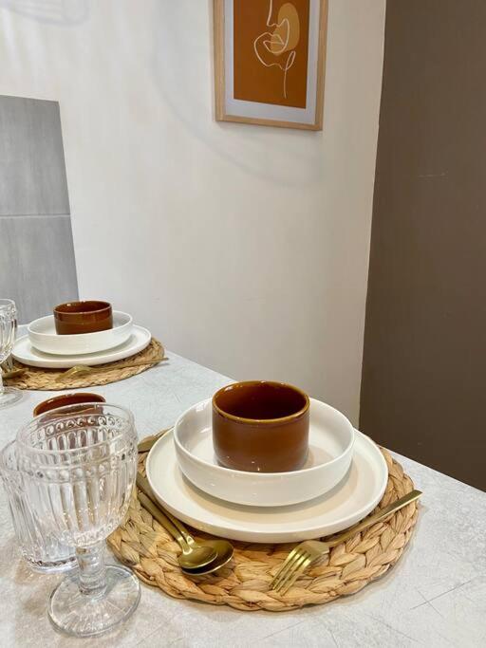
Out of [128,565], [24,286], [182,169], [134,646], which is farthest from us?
[182,169]

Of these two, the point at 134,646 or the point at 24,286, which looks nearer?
the point at 134,646

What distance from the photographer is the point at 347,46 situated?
1.68m

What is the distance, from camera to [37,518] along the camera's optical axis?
38 cm

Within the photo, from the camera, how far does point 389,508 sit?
47 centimetres

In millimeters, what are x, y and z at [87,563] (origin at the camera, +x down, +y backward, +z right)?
(203, -408, -132)

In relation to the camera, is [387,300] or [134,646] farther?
[387,300]

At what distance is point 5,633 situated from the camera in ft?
1.22

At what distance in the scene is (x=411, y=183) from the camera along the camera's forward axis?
5.78 ft

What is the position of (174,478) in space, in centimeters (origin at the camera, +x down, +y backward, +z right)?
(17, -52, -7)

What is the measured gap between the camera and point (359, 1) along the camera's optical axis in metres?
1.67

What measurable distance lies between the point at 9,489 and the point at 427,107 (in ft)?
5.74

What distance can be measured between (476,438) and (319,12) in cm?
152

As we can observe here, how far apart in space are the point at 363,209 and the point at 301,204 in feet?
1.09

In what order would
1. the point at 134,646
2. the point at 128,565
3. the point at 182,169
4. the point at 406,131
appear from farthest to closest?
the point at 406,131
the point at 182,169
the point at 128,565
the point at 134,646

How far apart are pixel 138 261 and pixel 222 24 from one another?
0.71 meters

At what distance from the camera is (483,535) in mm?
461

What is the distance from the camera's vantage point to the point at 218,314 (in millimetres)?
1621

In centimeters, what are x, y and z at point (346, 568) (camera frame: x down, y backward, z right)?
(21, -41, 9)

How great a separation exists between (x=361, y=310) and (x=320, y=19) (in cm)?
108

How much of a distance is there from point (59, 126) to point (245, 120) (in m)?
0.57

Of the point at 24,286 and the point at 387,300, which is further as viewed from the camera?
the point at 387,300

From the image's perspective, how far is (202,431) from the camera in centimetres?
60
